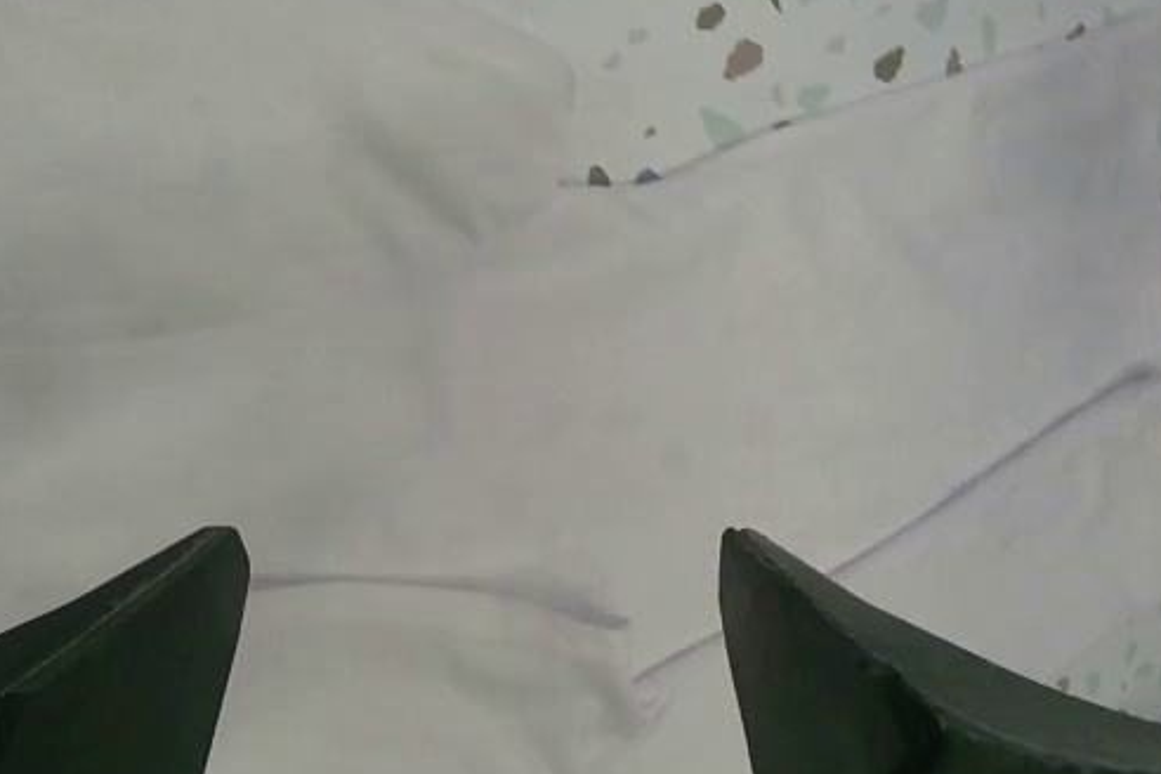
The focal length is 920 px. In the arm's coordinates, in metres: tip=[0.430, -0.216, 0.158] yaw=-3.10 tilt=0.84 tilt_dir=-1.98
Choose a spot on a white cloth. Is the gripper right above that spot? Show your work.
White cloth: pixel (260, 277)
Where the gripper would land: (285, 425)
Offset right in the picture ≈ -0.006 m
Offset up in the picture ≈ 0.044 m
Picture right, in the arm's axes = (cos(yaw), sin(yaw)) = (cos(-3.10), sin(-3.10)) = (-0.999, -0.042)
Picture up, in the arm's axes = (-sin(yaw), cos(yaw)) = (0.042, -0.999)
Move = offset right × picture right + offset up × picture up = -0.006 × (-0.999, -0.042) + 0.044 × (0.042, -0.999) = (0.008, -0.044) m
Target = tip + move = (0.430, -0.216) + (0.008, -0.044) = (0.438, -0.260) m
Length of the move = √(0.008² + (-0.044)²) = 0.045 m
Lined up (within 0.02 m)? 0.045 ≥ 0.02, so no
